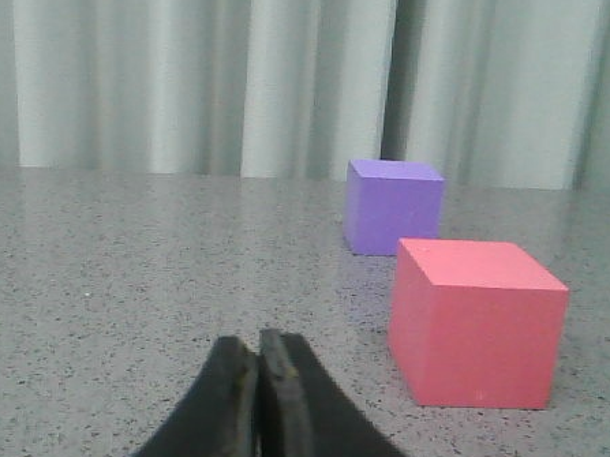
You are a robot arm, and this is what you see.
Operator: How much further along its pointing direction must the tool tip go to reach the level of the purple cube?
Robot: About 35.7 cm along the axis.
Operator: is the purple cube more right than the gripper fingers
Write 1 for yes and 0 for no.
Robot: 1
